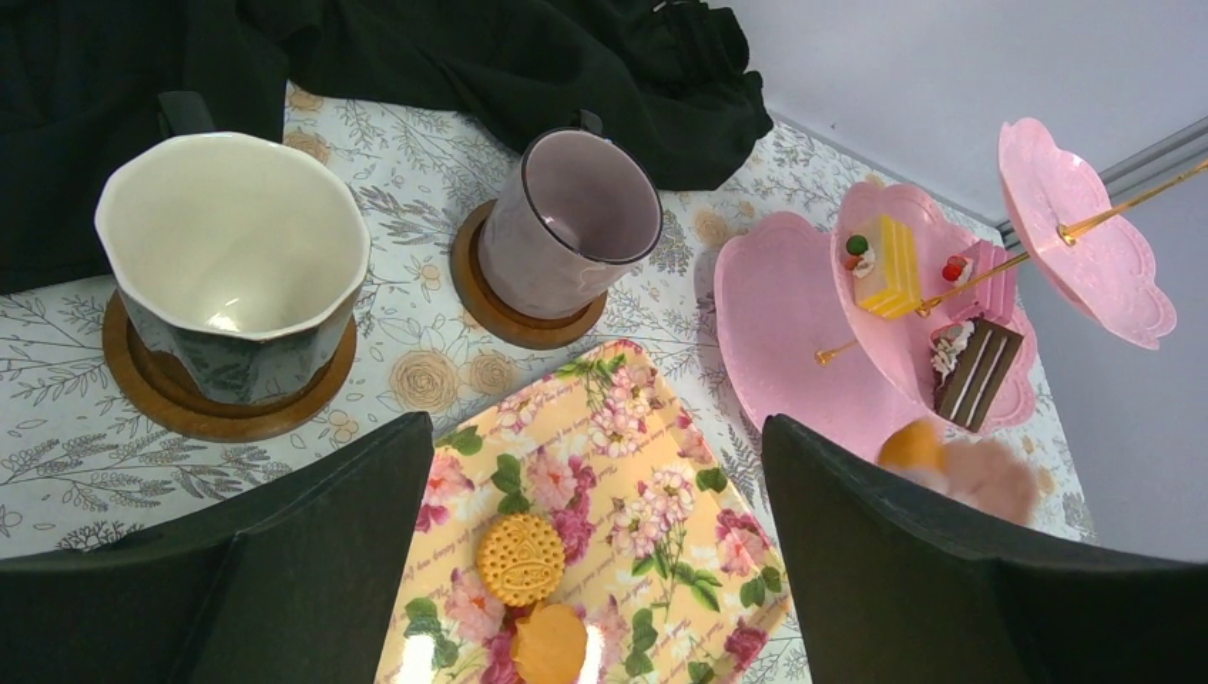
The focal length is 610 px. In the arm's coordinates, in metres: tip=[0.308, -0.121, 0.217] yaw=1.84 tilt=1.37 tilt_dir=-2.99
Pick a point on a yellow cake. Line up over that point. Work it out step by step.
Yellow cake: at (886, 285)
Spot straight below the gripper: (407, 544)
Error right in the image ≈ 0.255 m
Error up in the image ≈ 0.164 m
Image right, in the arm's axes = (cos(yaw), sin(yaw)) = (cos(1.84), sin(1.84)) = (-0.266, 0.964)
Image up, in the arm's axes = (-sin(yaw), cos(yaw)) = (-0.964, -0.266)
Move = error right · image right + error up · image up = 0.255 · (-0.266, 0.964) + 0.164 · (-0.964, -0.266) = (-0.226, 0.202) m
Target = tip + move = (0.308, -0.121) + (-0.226, 0.202) = (0.082, 0.081) m
Distance to move = √((-0.226)² + 0.202²) = 0.303 m
Lined up already (within 0.02 m)? 0.303 ≥ 0.02, so no
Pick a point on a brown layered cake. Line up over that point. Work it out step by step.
Brown layered cake: at (975, 345)
Spot straight below the gripper: (407, 544)
Error right in the image ≈ 0.312 m
Error up in the image ≈ 0.129 m
Image right, in the arm's axes = (cos(yaw), sin(yaw)) = (cos(1.84), sin(1.84)) = (-0.266, 0.964)
Image up, in the arm's axes = (-sin(yaw), cos(yaw)) = (-0.964, -0.266)
Move = error right · image right + error up · image up = 0.312 · (-0.266, 0.964) + 0.129 · (-0.964, -0.266) = (-0.207, 0.266) m
Target = tip + move = (0.308, -0.121) + (-0.207, 0.266) = (0.101, 0.145) m
Distance to move = √((-0.207)² + 0.266²) = 0.337 m
Lined up already (within 0.02 m)? 0.337 ≥ 0.02, so no
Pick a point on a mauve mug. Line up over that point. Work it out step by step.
Mauve mug: at (606, 210)
Spot straight below the gripper: (407, 544)
Error right in the image ≈ 0.082 m
Error up in the image ≈ 0.202 m
Image right, in the arm's axes = (cos(yaw), sin(yaw)) = (cos(1.84), sin(1.84)) = (-0.266, 0.964)
Image up, in the arm's axes = (-sin(yaw), cos(yaw)) = (-0.964, -0.266)
Move = error right · image right + error up · image up = 0.082 · (-0.266, 0.964) + 0.202 · (-0.964, -0.266) = (-0.217, 0.025) m
Target = tip + move = (0.308, -0.121) + (-0.217, 0.025) = (0.091, -0.096) m
Distance to move = √((-0.217)² + 0.025²) = 0.218 m
Lined up already (within 0.02 m)? 0.218 ≥ 0.02, so no
